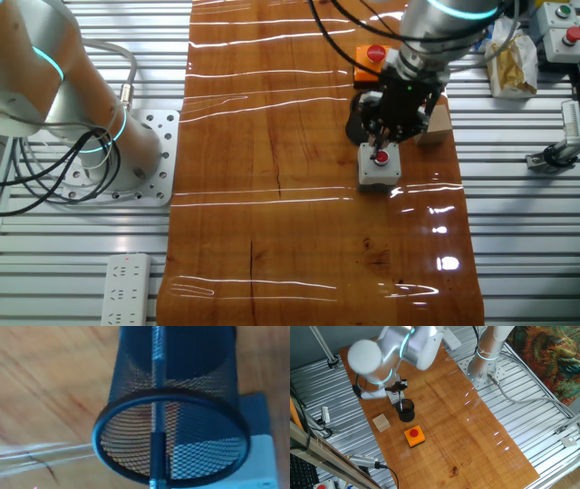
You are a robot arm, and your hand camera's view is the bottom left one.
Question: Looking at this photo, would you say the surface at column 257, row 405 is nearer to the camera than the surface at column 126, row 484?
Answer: Yes

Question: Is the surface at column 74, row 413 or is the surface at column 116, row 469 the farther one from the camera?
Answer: surface at column 74, row 413

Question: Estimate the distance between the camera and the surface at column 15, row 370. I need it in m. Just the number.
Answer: 0.34

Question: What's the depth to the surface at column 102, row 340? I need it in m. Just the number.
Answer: 0.31

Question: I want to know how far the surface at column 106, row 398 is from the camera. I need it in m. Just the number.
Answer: 0.36

